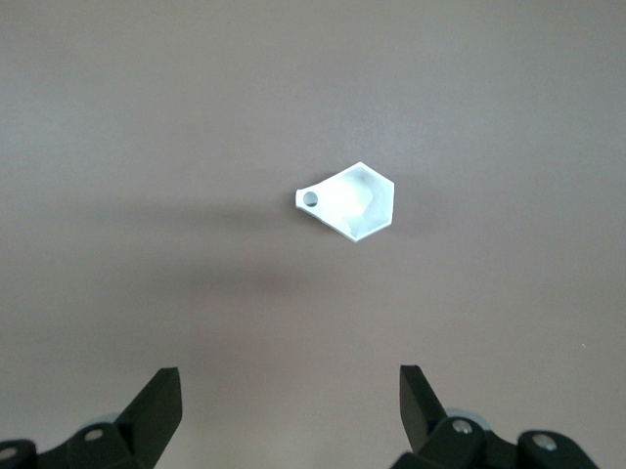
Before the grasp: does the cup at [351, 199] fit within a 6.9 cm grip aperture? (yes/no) No
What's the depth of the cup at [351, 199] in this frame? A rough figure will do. I'd estimate 50 cm.
